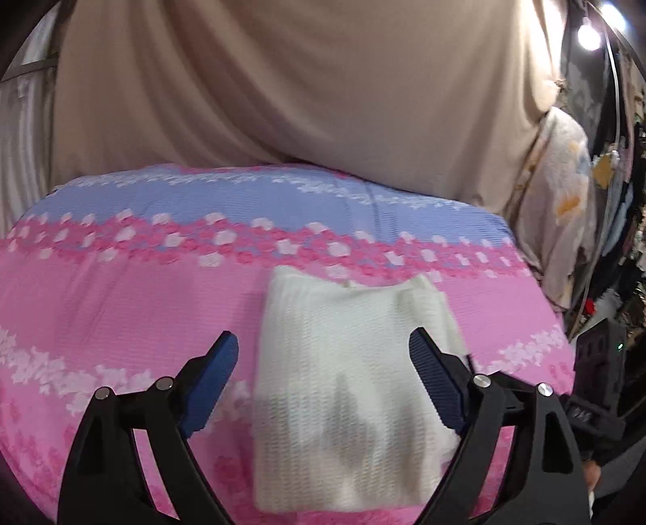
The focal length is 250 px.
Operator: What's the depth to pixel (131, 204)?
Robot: ~14.9 inches.
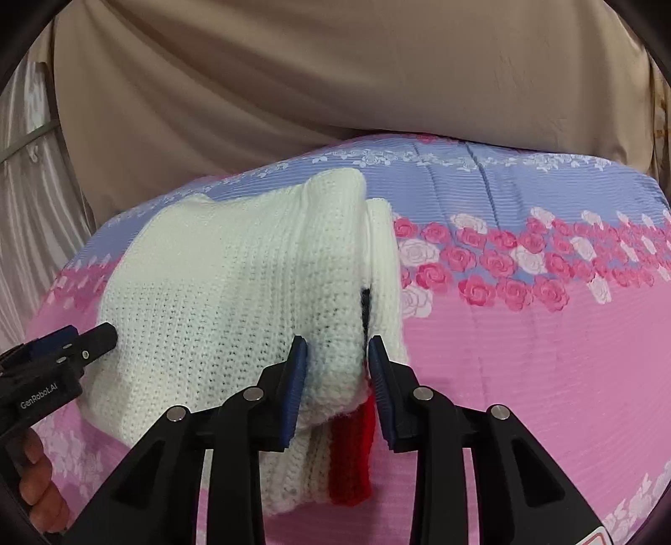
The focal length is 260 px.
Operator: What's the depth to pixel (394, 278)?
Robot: ~6.3 inches.
